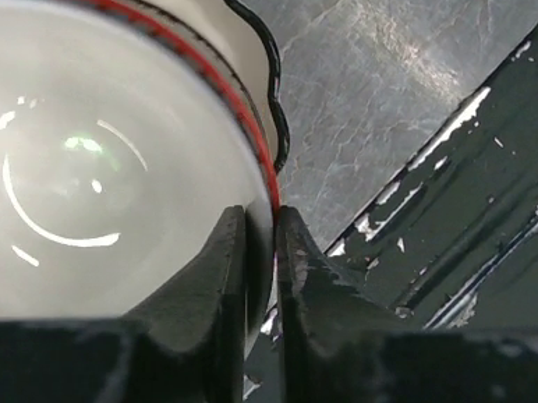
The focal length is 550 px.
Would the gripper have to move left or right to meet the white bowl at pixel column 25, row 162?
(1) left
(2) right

(1) left

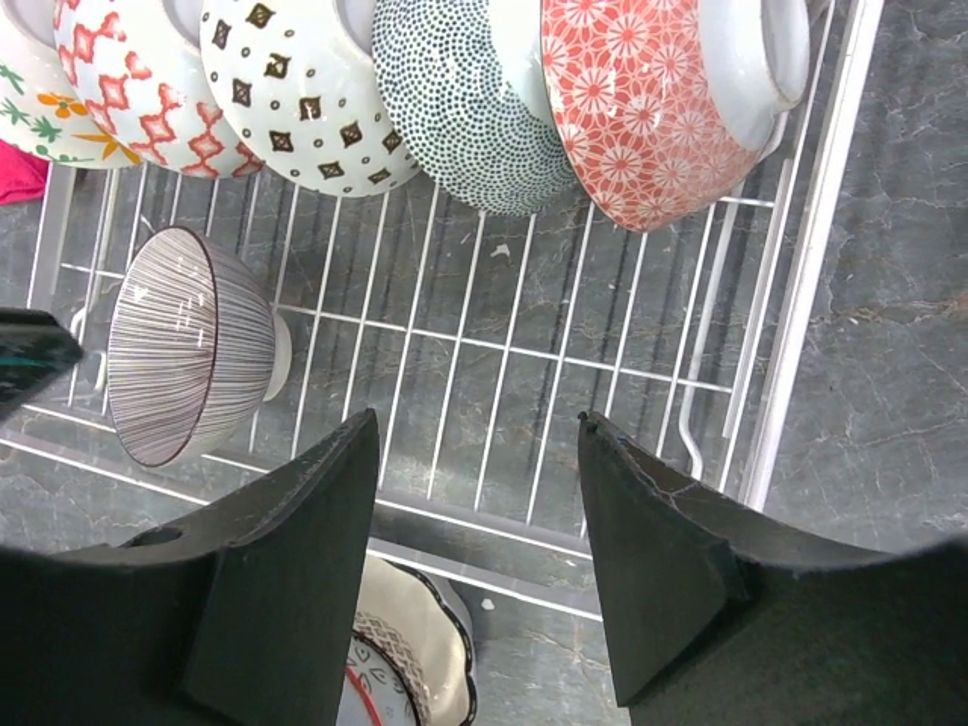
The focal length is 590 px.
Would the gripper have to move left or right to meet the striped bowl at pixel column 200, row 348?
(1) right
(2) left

(2) left

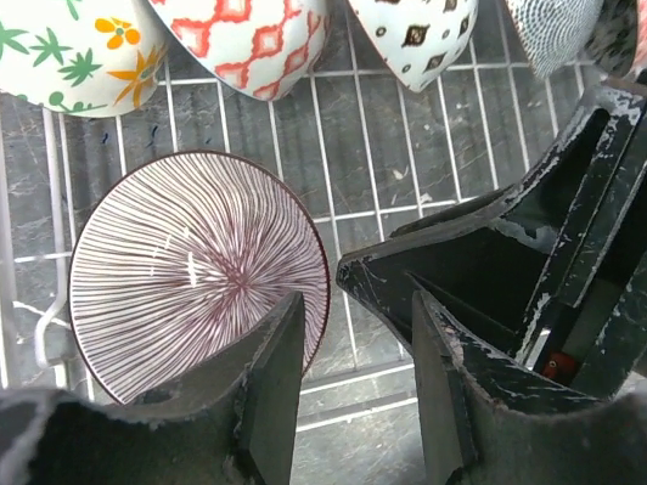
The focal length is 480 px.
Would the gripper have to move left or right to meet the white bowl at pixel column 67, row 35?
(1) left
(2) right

(1) left

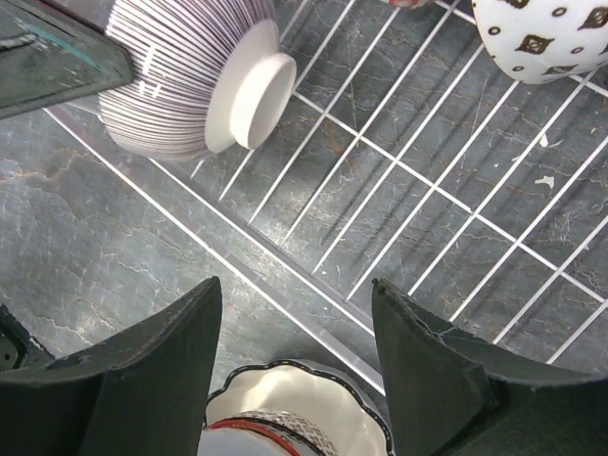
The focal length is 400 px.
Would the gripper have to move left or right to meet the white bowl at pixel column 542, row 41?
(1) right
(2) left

(1) right

